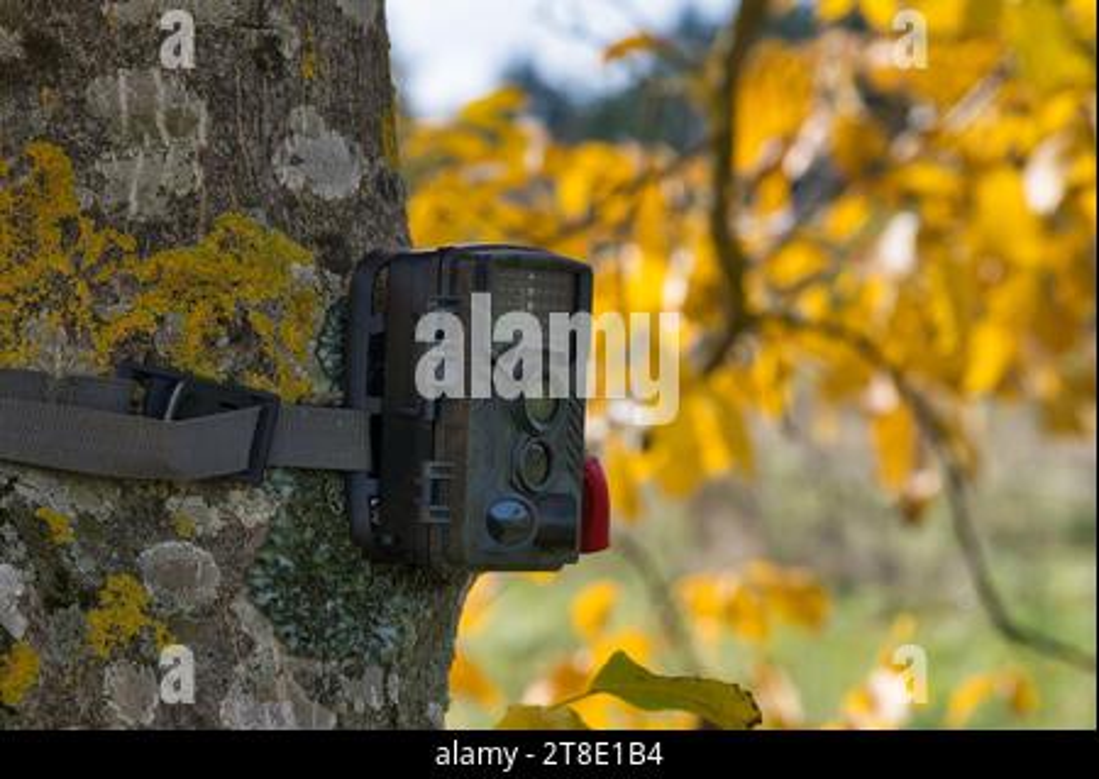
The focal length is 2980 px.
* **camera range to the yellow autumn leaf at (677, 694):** 126.4 centimetres.
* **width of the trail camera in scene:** 8.3 centimetres.
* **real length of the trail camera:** 12.7 centimetres.
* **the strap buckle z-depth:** 114.5 centimetres.
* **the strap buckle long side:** 6.6 centimetres.
